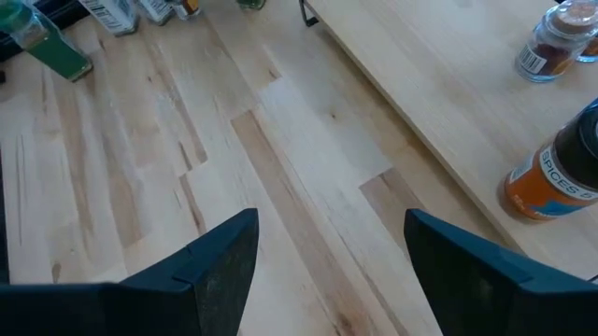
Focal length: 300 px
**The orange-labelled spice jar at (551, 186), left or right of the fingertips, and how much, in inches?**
right 5.5 inches

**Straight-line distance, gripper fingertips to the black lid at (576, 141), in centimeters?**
roughly 14.3 centimeters

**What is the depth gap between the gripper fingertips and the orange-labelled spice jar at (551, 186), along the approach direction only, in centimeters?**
roughly 7.1 centimeters

